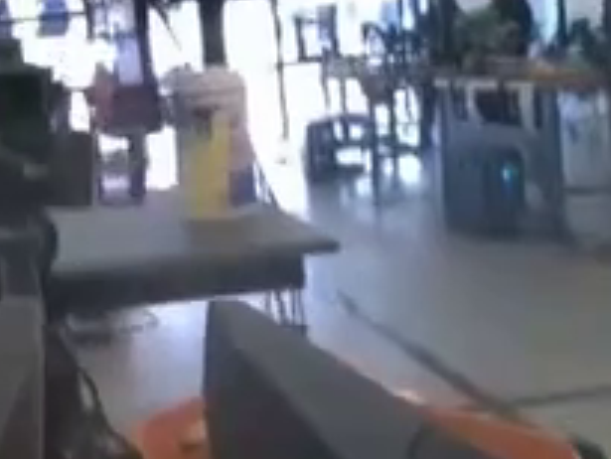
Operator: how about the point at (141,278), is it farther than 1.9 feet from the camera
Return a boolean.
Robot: True
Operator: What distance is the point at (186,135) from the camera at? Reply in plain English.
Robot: It's 4.3 feet away.
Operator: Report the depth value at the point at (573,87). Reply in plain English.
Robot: It's 16.6 feet away.
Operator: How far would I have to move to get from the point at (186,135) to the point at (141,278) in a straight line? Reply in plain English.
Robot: 0.8 feet or so.
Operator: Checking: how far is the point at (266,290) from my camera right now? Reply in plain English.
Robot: 4.0 feet.
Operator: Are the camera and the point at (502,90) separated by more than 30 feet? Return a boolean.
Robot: False
